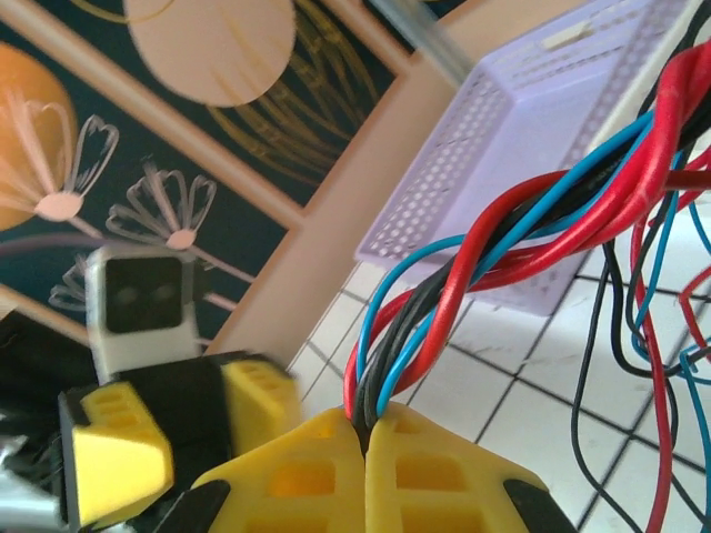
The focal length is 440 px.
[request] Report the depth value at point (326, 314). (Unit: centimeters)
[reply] About 71.6 cm
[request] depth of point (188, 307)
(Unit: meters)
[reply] About 0.236 m
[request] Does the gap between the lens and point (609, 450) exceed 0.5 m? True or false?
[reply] False
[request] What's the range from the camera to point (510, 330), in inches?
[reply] About 15.4 in
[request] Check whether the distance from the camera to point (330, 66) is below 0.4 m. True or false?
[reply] False
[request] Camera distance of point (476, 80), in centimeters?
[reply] About 59.3 cm
